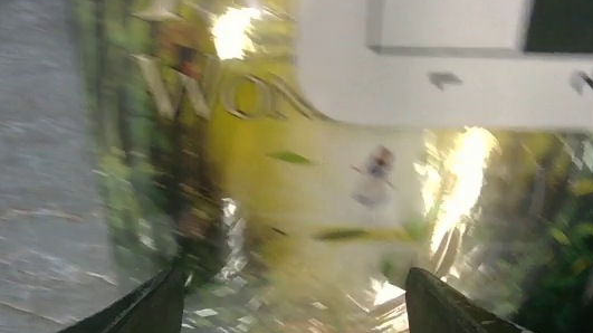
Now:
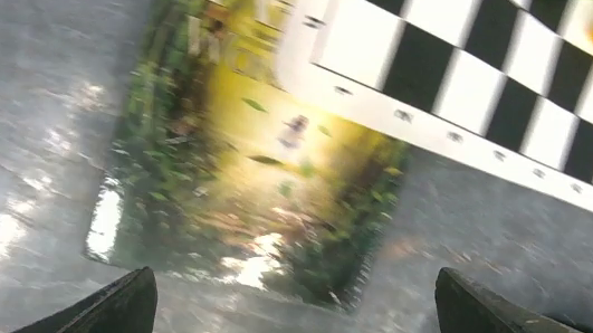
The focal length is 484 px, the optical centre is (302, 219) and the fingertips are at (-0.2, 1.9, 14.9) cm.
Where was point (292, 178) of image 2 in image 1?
[393, 248]
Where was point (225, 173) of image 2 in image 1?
[282, 271]
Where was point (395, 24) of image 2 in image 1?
out of view
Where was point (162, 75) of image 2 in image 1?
[136, 163]
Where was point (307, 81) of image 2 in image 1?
[370, 84]
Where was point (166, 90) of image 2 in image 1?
[151, 182]
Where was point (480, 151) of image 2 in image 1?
out of view
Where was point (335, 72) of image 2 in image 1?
[420, 48]
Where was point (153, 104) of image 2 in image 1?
[142, 208]
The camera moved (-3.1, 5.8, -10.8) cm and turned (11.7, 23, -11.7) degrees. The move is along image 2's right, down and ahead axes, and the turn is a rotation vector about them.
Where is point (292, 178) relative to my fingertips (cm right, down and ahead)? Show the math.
Same point in image 1: (393, 248)
Lens distortion: small
With the camera's turn undone = (393, 248) rotated by (-11.7, -23, 11.7) degrees = (177, 350)
Shift in y = 350 − 178 = 172 px
Pixels from centre = 350 − 219 = 131 px
Depth = (focal length × move down − pixels from centre × move ahead) ÷ shift = (484 × 5.8 − 131 × (-10.8)) ÷ 172 = (2807.2 − (-1414.8)) ÷ 172 = 4222 ÷ 172 = 24.5 cm
Right of the camera = (x − centre x) × depth ÷ focal length = (292 − 302) × 24.5 ÷ 484 = -0.5 cm
Down from the camera = (y − centre y) × depth ÷ focal length = (178 − 219) × 24.5 ÷ 484 = -2.1 cm
Offset = (right, down, depth) − fingertips = (-0.5, -2.1, 24.5) − (-0.2, 1.9, 14.9) = (-0.3, -4.0, 9.6) cm
Would the fingertips close on that exact spot? no
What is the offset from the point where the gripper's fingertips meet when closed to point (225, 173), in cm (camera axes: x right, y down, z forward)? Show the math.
Same point in image 1: (282, 271)
Lens distortion: small
With the camera's turn undone = (282, 271) rotated by (-11.7, -23, 11.7) degrees = (43, 359)
Shift in y = 359 − 173 = 186 px
Pixels from centre = 359 − 219 = 140 px
Depth = (focal length × move down − pixels from centre × move ahead) ÷ shift = (484 × 5.8 − 140 × (-10.8)) ÷ 186 = (2807.2 − (-1512)) ÷ 186 = 4319.2 ÷ 186 = 23.2 cm
Right of the camera = (x − centre x) × depth ÷ focal length = (225 − 302) × 23.2 ÷ 484 = -3.7 cm
Down from the camera = (y − centre y) × depth ÷ focal length = (173 − 219) × 23.2 ÷ 484 = -2.2 cm
Offset = (right, down, depth) − fingertips = (-3.7, -2.2, 23.2) − (-0.2, 1.9, 14.9) = (-3.5, -4.1, 8.3) cm
Would the fingertips close on that exact spot? no
